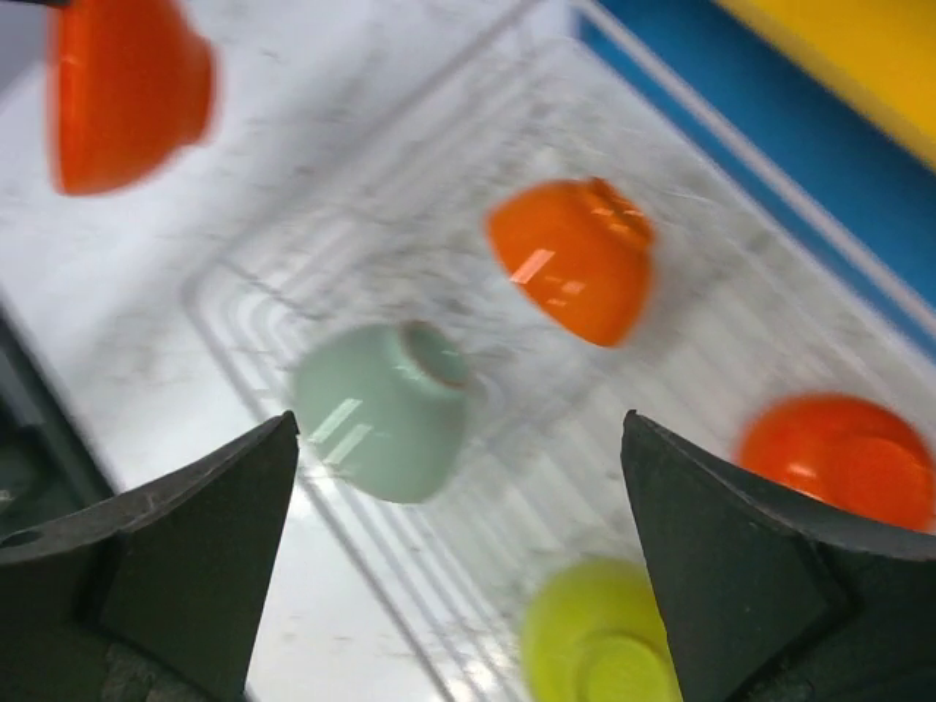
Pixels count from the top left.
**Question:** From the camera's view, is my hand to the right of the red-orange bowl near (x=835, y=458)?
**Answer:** Nope.

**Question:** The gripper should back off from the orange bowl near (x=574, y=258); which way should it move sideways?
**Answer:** left

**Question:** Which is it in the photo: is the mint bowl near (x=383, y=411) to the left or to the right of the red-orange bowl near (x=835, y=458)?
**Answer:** left

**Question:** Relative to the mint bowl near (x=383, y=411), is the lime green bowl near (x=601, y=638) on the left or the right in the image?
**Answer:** right

